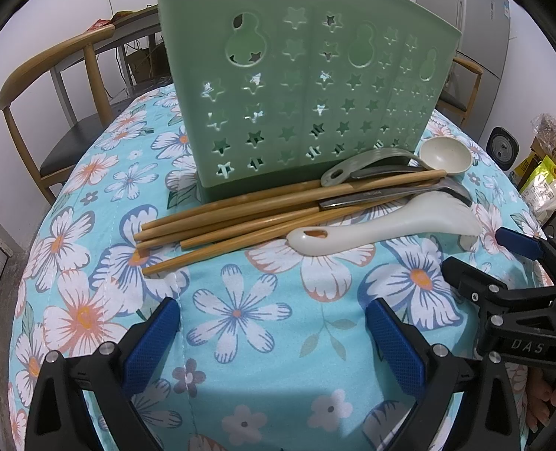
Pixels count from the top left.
the green star-perforated utensil holder at (300, 89) distance from the white rice paddle at (378, 227)	90 mm.
range the spot at pixel (450, 302) to the beige spoon at (445, 156)	155 mm.
z offset the beige spoon at (445, 156) from the white rice paddle at (378, 227)	50 mm.
the green star-perforated utensil holder at (300, 89) depth estimate	103 mm.
the spot at pixel (288, 242) depth	123 mm.
the spot at pixel (425, 322) depth estimate	97 mm.
the spot at pixel (450, 302) camera range	103 mm.
nearer item, the spot at pixel (395, 275) vs the spot at pixel (172, 316)	The spot at pixel (172, 316).
